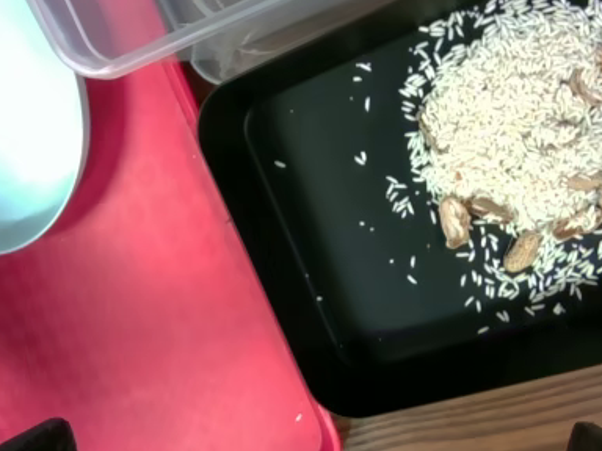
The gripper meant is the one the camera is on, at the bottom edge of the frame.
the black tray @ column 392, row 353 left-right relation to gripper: Right
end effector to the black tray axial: 17.9 cm
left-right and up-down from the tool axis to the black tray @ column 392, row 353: Right: 4.2 cm / down: 10.4 cm
